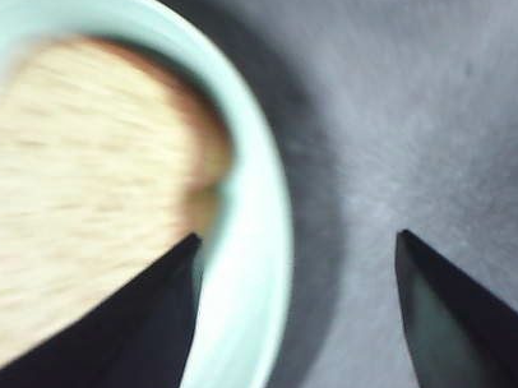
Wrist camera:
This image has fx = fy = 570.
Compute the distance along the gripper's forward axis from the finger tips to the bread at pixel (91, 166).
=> About 8.7 cm.
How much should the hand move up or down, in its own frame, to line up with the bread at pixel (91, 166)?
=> It's 2.3 cm down in the gripper's frame.
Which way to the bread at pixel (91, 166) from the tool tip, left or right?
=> Left, that's it.
